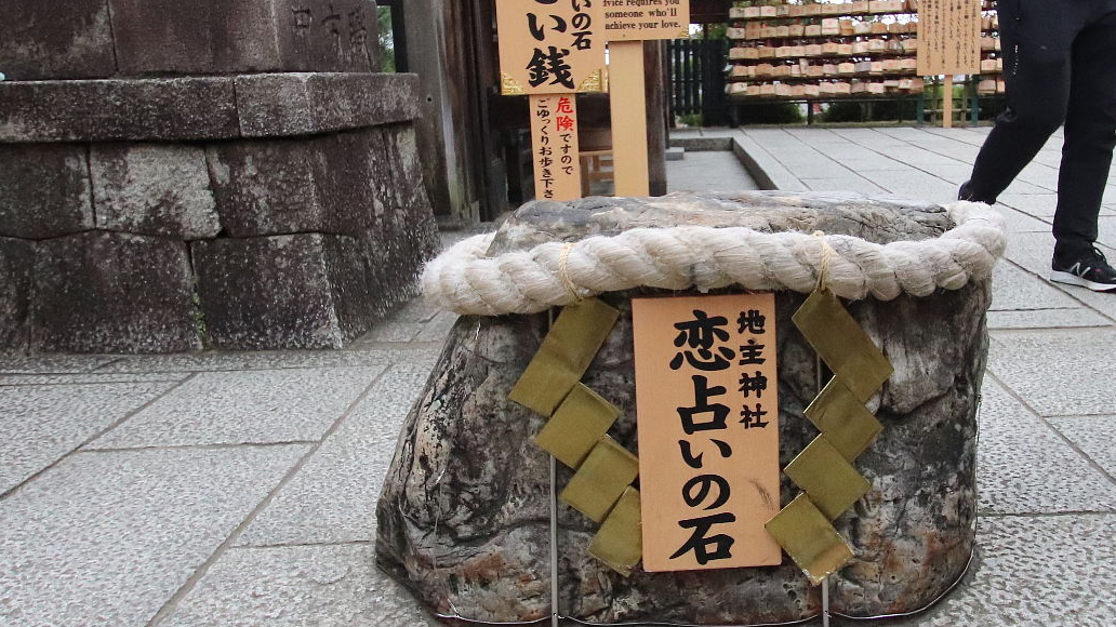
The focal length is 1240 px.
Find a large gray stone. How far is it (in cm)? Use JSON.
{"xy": [503, 475], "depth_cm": 152.7}
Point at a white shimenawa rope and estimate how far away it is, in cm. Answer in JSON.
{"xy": [711, 263], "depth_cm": 139.6}
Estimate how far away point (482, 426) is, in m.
1.521
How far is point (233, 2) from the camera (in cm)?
283.9
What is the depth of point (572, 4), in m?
3.718
